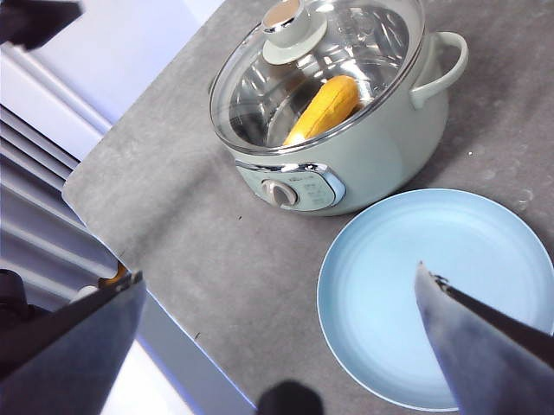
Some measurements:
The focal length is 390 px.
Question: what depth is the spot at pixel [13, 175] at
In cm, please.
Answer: 131.3

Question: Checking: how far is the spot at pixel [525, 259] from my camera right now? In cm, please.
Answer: 33.3

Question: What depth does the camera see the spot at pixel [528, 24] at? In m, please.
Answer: 0.479

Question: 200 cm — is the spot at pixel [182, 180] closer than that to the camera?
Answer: yes

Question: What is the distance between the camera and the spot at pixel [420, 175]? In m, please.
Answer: 0.436

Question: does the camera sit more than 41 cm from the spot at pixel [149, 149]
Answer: yes

